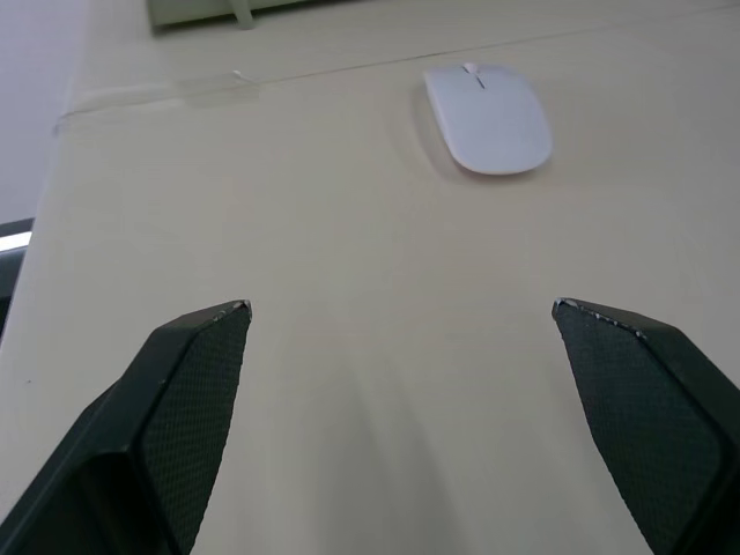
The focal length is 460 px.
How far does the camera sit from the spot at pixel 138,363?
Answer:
About 6.7 centimetres from the camera.
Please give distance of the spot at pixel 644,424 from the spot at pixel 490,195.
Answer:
They're about 18.6 centimetres apart.
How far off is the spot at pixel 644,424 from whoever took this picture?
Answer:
Approximately 7.0 centimetres.
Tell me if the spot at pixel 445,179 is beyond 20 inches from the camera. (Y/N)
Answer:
N.
